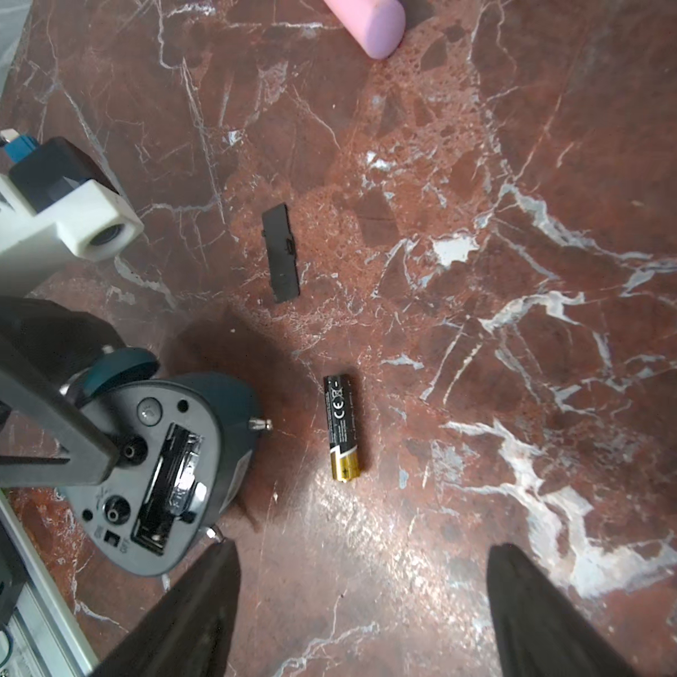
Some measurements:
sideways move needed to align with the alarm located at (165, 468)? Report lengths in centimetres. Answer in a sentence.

Laterally, the alarm located at (165, 468) lies away from the gripper tips by 9.0 cm left.

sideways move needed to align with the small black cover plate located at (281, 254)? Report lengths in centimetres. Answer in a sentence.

Laterally, the small black cover plate located at (281, 254) lies away from the gripper tips by 4.9 cm left.

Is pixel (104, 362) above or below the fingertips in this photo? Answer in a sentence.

In the photo, pixel (104, 362) is above the fingertips.

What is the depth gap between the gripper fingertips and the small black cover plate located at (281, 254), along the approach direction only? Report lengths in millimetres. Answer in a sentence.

The along-axis distance from the fingertips to the small black cover plate located at (281, 254) works out to 165 mm.

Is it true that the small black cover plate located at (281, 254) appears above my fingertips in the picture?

Yes.

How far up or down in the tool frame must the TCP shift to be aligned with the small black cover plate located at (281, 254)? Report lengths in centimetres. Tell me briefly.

Move the gripper 2.9 cm up.

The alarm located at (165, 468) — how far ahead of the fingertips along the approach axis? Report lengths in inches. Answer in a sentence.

Looking down the gripper's axis, the fingertips are behind the alarm located at (165, 468) by 2.7 in.

